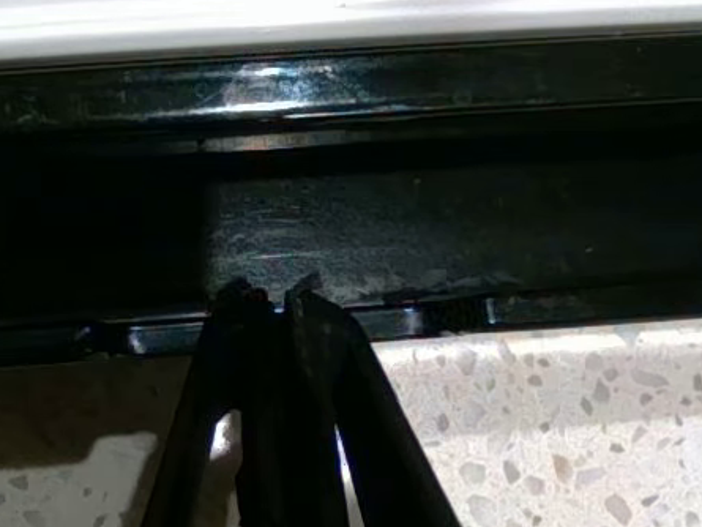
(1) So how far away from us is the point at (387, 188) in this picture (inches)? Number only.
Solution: 6.5
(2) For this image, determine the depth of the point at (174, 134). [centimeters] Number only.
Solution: 11.4
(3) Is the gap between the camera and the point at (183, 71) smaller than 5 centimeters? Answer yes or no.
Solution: no
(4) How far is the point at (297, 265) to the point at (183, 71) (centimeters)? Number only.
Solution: 5.4
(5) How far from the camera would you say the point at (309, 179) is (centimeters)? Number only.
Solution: 16.1
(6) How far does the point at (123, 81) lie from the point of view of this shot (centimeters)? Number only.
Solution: 10.8
